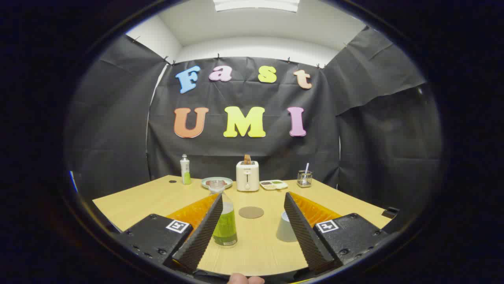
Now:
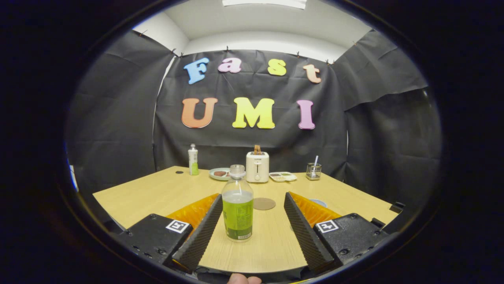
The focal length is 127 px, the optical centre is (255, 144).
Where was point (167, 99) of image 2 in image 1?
[159, 108]
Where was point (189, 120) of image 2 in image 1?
[181, 130]
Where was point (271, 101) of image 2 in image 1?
[262, 110]
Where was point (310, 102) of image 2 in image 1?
[301, 109]
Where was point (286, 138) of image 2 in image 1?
[277, 146]
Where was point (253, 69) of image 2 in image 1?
[243, 77]
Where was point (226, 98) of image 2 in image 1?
[217, 108]
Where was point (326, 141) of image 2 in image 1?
[318, 147]
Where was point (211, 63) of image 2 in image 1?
[202, 72]
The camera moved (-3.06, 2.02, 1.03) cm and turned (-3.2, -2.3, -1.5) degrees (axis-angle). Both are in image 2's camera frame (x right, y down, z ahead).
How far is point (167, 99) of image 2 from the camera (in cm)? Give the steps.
In image 1: (159, 108)
Lens distortion: too large to triangulate
Estimated depth ≈ 85.7 cm
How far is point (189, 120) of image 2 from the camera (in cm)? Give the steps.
In image 1: (181, 130)
Lens distortion: too large to triangulate
Estimated depth ≈ 90.6 cm
